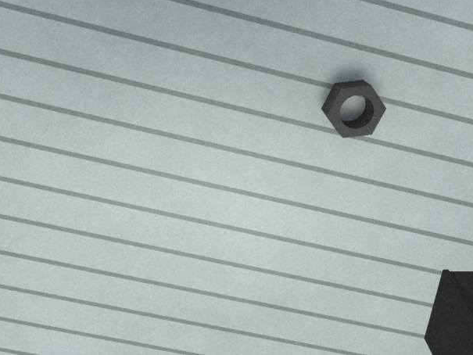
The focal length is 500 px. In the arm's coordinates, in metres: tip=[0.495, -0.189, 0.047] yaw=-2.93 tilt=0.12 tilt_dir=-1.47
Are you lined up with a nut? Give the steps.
Nut: at (367, 116)
Where the gripper would land: (200, 125)
Gap right in the image ≈ 0.065 m
Gap up in the image ≈ 0.006 m
Image right, in the arm's axes = (cos(yaw), sin(yaw)) = (cos(-2.93), sin(-2.93)) = (-0.978, -0.210)
Image up, in the arm's axes = (-sin(yaw), cos(yaw)) = (0.210, -0.978)
Move = gap right × image right + gap up × image up = 0.065 × (-0.978, -0.210) + 0.006 × (0.210, -0.978) = (-0.062, -0.020) m
Target = tip + move = (0.495, -0.189) + (-0.062, -0.020) = (0.433, -0.209) m
Length of the move = √((-0.062)² + (-0.020)²) = 0.065 m
Lined up (within 0.02 m)? 0.065 ≥ 0.02, so no
